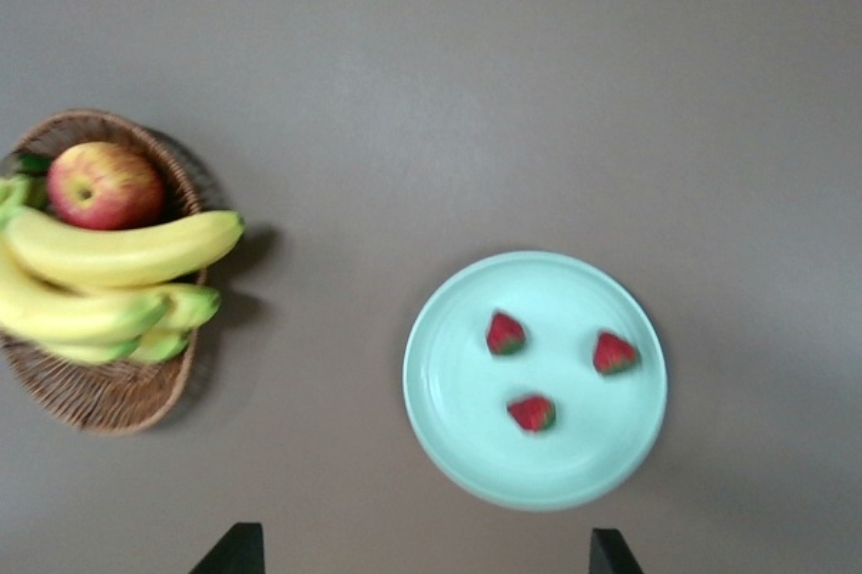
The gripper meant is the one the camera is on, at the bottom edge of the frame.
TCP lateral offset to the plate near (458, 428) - Right 0.7 centimetres.
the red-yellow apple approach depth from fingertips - 26.1 centimetres.
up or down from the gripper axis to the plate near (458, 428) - Down.
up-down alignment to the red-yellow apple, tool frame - Up 16.2 centimetres.
